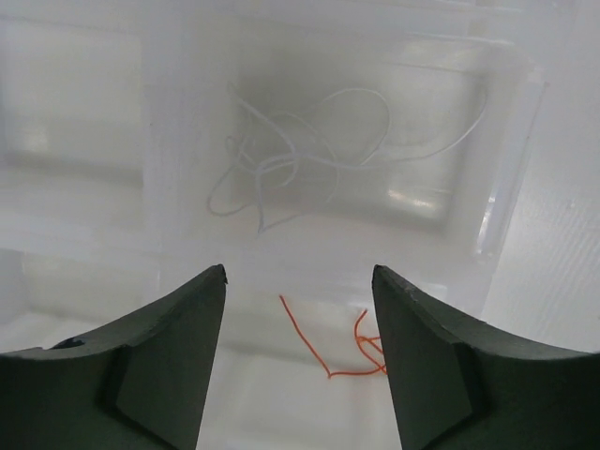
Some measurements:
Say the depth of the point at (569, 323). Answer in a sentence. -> The distance from the camera to the point at (569, 323) is 24.4 cm.
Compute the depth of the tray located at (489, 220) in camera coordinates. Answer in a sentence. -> The estimated depth of the tray located at (489, 220) from the camera is 22.8 cm.
